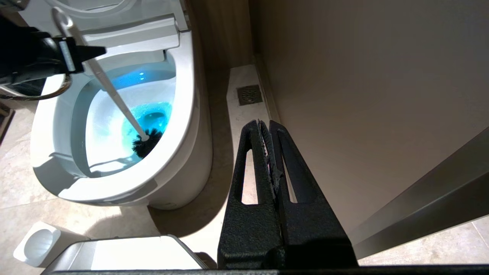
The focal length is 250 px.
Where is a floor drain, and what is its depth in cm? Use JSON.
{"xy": [250, 94], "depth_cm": 108.7}
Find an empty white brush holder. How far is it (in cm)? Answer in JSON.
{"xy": [38, 242], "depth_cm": 69.6}
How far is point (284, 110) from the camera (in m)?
0.796
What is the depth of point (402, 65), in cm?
16.8
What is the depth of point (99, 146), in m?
0.662
